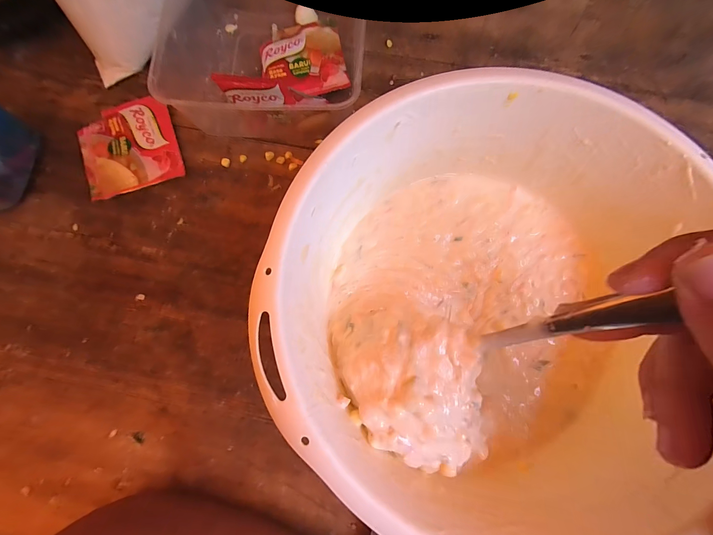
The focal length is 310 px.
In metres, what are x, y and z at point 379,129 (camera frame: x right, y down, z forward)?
(0.013, -0.077, 0.175)

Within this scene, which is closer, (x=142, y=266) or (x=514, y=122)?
(x=514, y=122)

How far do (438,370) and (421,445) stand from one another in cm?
3.8

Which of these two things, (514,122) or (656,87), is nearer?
(514,122)

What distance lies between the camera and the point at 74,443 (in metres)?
0.228

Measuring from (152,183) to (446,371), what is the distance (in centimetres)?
27.6

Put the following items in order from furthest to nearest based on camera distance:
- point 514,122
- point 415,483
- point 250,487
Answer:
point 250,487 > point 514,122 > point 415,483

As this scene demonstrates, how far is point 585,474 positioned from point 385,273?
15.4cm

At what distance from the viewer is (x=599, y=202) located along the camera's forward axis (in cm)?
20.7

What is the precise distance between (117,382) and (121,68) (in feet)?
0.884

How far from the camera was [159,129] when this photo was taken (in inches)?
10.83

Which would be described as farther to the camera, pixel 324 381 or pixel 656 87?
pixel 656 87

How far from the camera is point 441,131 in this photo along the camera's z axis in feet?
0.650

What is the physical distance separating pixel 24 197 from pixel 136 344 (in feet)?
0.535

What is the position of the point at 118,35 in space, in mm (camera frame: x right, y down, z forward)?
(-199, -194, 261)

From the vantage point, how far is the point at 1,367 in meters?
0.239

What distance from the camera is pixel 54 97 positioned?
0.283 meters

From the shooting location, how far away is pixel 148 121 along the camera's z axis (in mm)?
274

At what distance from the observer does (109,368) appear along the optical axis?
0.791ft

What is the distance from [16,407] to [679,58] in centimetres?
62.1

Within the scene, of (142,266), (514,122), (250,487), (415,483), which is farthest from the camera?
(142,266)

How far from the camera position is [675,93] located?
279 millimetres

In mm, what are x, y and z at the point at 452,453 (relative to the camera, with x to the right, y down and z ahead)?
(49, 94, 158)
